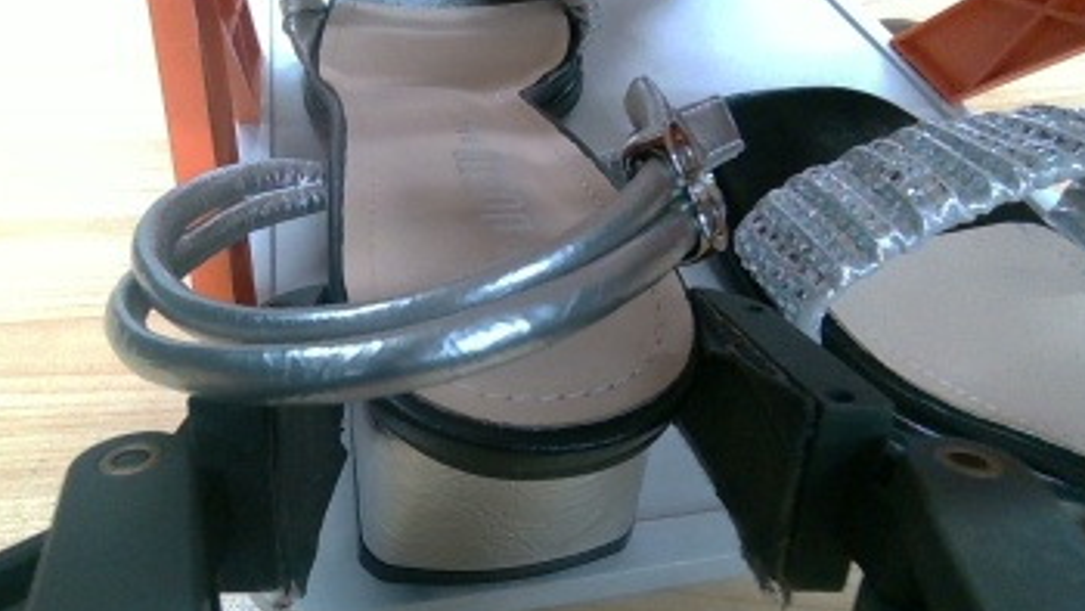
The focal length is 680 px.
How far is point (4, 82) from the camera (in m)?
0.211
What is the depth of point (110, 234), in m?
0.177
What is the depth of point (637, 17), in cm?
25.3
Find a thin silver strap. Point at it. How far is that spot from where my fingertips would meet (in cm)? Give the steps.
Where the fingertips would meet: pixel (527, 362), depth ≈ 11.2 cm
Thin silver strap: pixel (925, 178), depth ≈ 13.2 cm
Ahead = object depth − fingertip depth = 13.2 − 11.2 = 2.0 cm
Right of the fingertips ≈ 8.1 cm
Down from the fingertips ≈ -3.6 cm
Distance = √(ahead² + right² + down²) = √(2.0² + 8.1² + (-3.6)²) = 9.1 cm
